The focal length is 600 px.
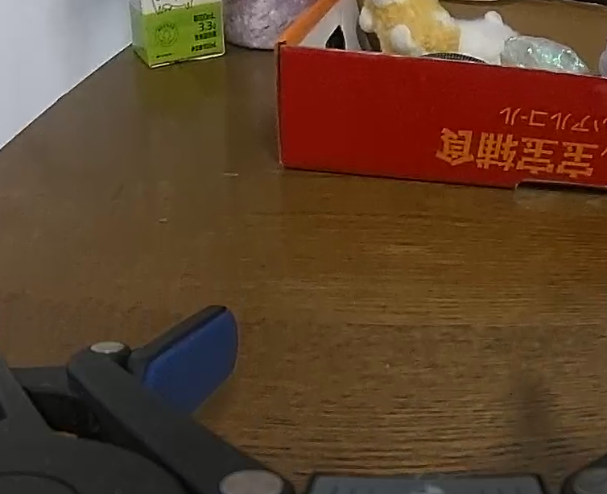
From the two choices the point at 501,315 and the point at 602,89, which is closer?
the point at 501,315

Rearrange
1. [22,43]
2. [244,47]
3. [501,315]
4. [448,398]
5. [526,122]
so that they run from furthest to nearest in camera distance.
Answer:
[22,43]
[244,47]
[526,122]
[501,315]
[448,398]

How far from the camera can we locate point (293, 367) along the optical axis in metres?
0.212

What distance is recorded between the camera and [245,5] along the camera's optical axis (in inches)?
19.95

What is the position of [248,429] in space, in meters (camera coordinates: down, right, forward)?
(0.059, -0.019, 0.189)

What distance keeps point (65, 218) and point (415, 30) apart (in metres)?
0.263

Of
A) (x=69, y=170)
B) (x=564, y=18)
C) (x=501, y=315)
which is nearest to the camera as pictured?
(x=501, y=315)

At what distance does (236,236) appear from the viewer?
0.916 ft

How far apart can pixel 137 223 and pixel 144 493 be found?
0.238m

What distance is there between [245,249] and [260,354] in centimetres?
6.6

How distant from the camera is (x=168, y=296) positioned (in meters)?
0.245

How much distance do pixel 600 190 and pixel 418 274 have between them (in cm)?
13.2

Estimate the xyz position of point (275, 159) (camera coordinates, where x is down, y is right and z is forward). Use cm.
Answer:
(-4.9, -1.6, 34.3)

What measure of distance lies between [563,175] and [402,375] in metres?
0.158

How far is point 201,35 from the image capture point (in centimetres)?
49.1

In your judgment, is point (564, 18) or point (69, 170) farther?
point (564, 18)

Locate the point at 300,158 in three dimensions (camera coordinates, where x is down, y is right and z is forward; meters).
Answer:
(-0.048, -0.002, 0.324)

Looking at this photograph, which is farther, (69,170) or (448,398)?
(69,170)

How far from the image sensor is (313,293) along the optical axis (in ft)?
0.804

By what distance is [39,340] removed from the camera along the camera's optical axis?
0.221m

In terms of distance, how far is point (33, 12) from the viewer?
2.131 feet

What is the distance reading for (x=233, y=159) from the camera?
34.5 centimetres

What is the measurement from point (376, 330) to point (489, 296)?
0.166 feet
